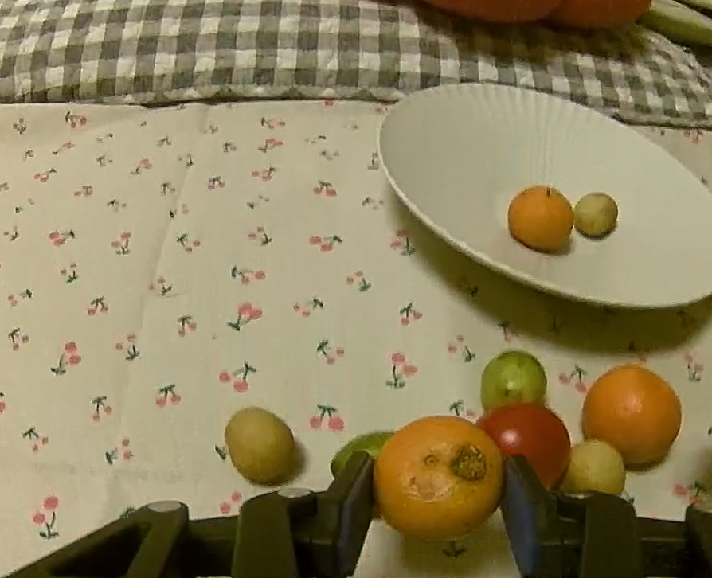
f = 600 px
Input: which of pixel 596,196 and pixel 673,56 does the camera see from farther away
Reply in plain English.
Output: Of the two, pixel 596,196 and pixel 673,56, the farther is pixel 673,56.
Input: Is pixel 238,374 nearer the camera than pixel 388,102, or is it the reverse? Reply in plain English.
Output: Between pixel 238,374 and pixel 388,102, the lens is nearest to pixel 238,374.
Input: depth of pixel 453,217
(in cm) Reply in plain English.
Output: The estimated depth of pixel 453,217 from the camera is 30cm.
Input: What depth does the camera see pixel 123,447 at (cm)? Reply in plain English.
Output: The depth at pixel 123,447 is 22cm.
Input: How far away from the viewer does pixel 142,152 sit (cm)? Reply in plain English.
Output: Seen from the camera, pixel 142,152 lies at a depth of 37cm.
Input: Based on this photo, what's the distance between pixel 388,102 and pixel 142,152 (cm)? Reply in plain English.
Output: The distance separating pixel 388,102 and pixel 142,152 is roughly 18cm.
